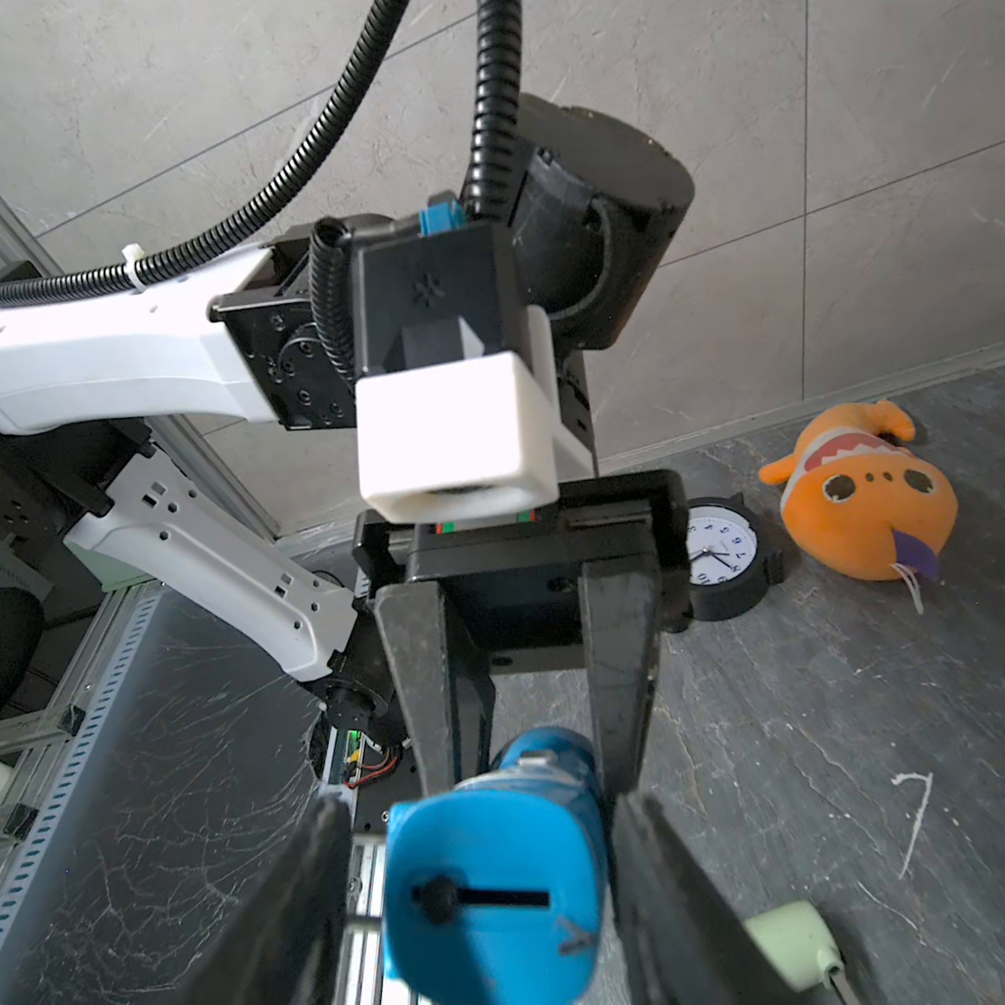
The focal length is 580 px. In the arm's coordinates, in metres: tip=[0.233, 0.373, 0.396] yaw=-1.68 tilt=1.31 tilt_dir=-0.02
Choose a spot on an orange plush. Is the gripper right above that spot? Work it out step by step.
Orange plush: at (868, 496)
Spot straight below the gripper: (497, 823)
Error right in the image ≈ 0.208 m
Error up in the image ≈ 0.285 m
Image right, in the arm's axes = (cos(yaw), sin(yaw)) = (cos(-1.68), sin(-1.68)) = (-0.109, -0.994)
Image up, in the arm's axes = (-sin(yaw), cos(yaw)) = (0.994, -0.109)
Move = error right × image right + error up × image up = 0.208 × (-0.109, -0.994) + 0.285 × (0.994, -0.109) = (0.261, -0.238) m
New position = tip + move = (0.233, 0.373) + (0.261, -0.238) = (0.494, 0.135) m
Distance to move = √(0.261² + (-0.238)²) = 0.353 m
Lined up (within 0.02 m)? 0.353 ≥ 0.02, so no
